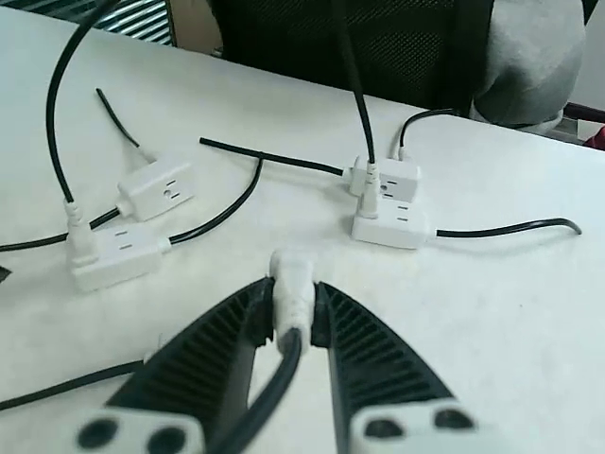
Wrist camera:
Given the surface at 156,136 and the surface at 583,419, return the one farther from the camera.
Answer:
The surface at 156,136.
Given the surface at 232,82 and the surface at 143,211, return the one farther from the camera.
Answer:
The surface at 232,82.
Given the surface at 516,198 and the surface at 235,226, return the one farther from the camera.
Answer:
The surface at 516,198.
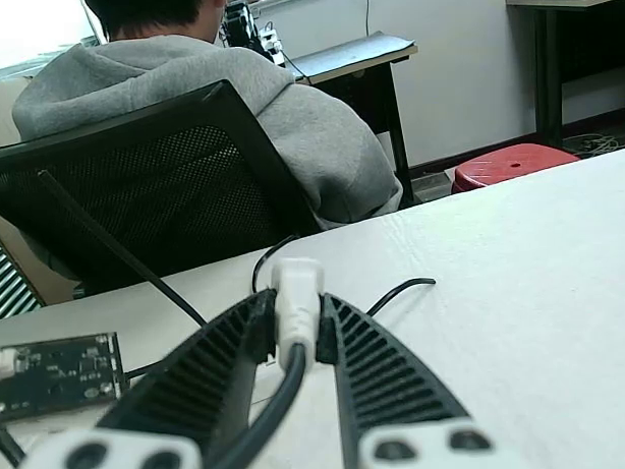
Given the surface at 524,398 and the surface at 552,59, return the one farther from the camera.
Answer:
The surface at 552,59.
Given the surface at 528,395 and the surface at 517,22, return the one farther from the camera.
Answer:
The surface at 517,22.
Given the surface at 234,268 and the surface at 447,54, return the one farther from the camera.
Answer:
The surface at 447,54.
